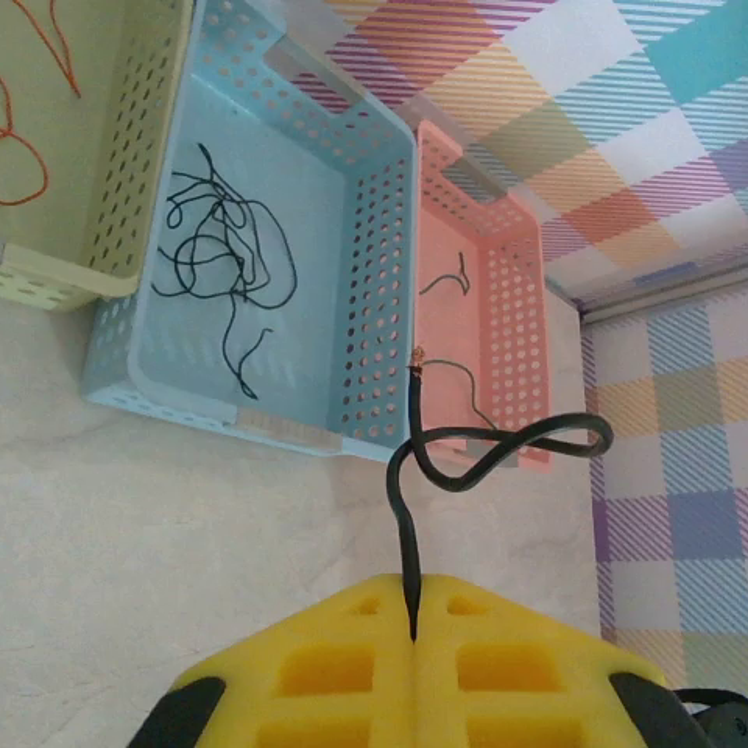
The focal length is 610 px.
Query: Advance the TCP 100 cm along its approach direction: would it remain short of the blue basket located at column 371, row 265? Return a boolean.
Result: False
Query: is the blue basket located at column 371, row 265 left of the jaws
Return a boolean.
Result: True
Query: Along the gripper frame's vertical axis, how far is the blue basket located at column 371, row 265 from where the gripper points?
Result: 7.1 cm down
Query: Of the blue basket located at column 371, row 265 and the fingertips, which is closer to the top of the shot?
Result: The blue basket located at column 371, row 265
